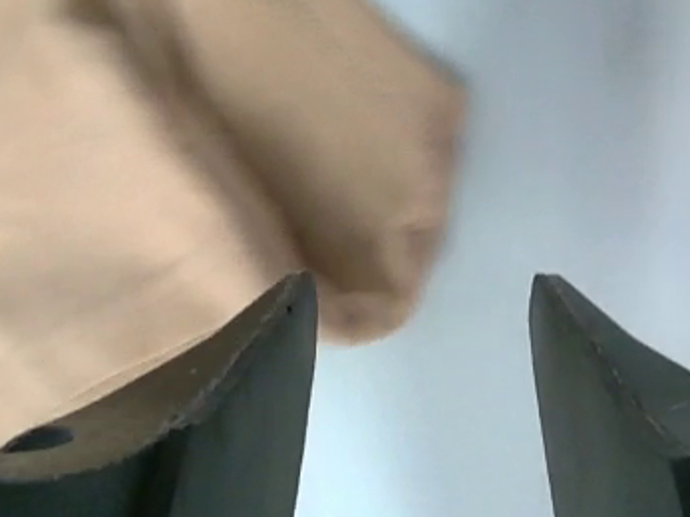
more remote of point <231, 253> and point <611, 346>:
Point <231, 253>
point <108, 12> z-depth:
9.0 inches
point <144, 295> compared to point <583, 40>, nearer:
Point <583, 40>
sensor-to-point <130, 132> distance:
9.2 inches
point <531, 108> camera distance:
8.0 inches
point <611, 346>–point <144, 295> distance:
7.3 inches
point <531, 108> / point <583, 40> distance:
0.9 inches
